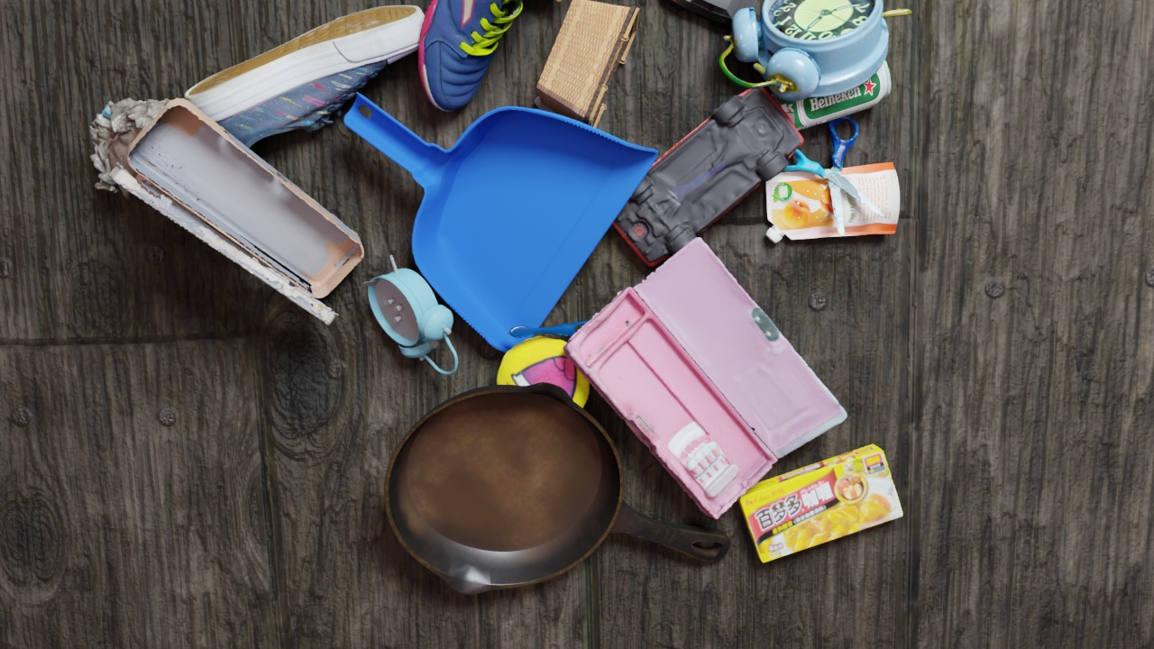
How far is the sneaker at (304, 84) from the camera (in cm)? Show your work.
Edges: (203, 111), (423, 12)
True size across the line of sight ~ 22.8 cm
Size in the image = sqrt((423 - 203)**2 + (111 - 12)**2) = 241 px
Focal length ~ 830 px
Distance from the camera = focal length * true size / size in the image = 830 * 22.8 / 241 = 78.5 cm
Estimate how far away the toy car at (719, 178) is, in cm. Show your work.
Edges: (623, 238), (784, 111)
True size across the line of sight ~ 19.5 cm
Size in the image = sqrt((784 - 623)**2 + (238 - 111)**2) = 205 px
Distance from the camera = focal length * true size / size in the image = 830 * 19.5 / 205 = 79.0 cm
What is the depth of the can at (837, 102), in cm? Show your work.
Edges: (788, 116), (891, 77)
True size across the line of sight ~ 10.3 cm
Size in the image = sqrt((891 - 788)**2 + (116 - 77)**2) = 110 px
Distance from the camera = focal length * true size / size in the image = 830 * 10.3 / 110 = 77.7 cm
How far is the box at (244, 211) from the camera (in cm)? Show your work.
Edges: (96, 114), (353, 270)
True size across the line of sight ~ 27.1 cm
Size in the image = sqrt((353 - 96)**2 + (270 - 114)**2) = 301 px
Distance from the camera = focal length * true size / size in the image = 830 * 27.1 / 301 = 74.7 cm
